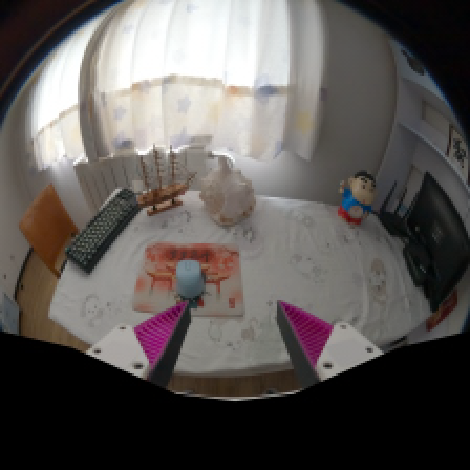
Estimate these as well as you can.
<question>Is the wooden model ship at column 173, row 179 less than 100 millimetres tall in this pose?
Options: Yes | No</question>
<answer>No</answer>
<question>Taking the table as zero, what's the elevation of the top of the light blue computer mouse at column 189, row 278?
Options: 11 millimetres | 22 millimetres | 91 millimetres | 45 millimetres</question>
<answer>45 millimetres</answer>
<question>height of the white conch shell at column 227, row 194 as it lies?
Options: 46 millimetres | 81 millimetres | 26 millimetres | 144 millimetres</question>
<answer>144 millimetres</answer>
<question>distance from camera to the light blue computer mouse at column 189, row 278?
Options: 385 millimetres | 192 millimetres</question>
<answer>385 millimetres</answer>
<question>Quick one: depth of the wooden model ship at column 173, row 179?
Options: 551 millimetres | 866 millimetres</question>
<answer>551 millimetres</answer>
